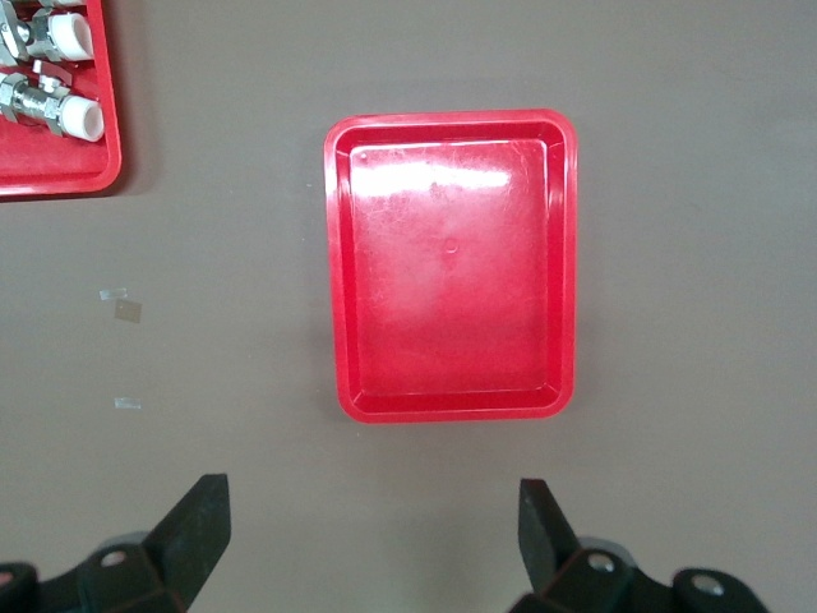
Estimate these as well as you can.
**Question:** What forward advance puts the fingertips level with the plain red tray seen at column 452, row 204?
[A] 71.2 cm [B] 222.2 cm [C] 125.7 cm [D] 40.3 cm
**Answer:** [D] 40.3 cm

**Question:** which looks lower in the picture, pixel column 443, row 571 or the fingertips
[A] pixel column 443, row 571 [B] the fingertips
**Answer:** [A] pixel column 443, row 571

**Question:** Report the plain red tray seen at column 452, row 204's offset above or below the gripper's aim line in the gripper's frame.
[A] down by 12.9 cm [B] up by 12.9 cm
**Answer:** [B] up by 12.9 cm

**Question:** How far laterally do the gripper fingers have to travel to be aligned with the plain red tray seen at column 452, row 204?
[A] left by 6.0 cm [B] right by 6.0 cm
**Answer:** [B] right by 6.0 cm

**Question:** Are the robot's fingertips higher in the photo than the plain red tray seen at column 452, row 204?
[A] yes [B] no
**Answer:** [B] no

